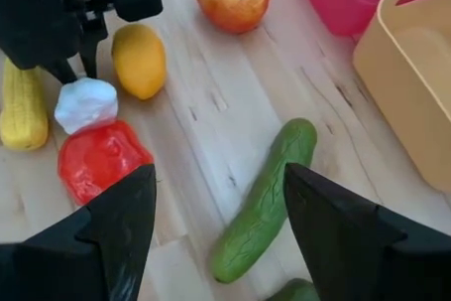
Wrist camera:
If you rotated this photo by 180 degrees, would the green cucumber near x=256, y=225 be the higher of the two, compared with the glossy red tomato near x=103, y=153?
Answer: yes
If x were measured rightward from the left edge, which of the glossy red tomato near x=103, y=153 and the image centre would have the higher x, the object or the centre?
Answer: the centre
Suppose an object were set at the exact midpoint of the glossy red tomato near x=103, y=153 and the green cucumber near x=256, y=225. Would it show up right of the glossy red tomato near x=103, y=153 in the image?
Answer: yes
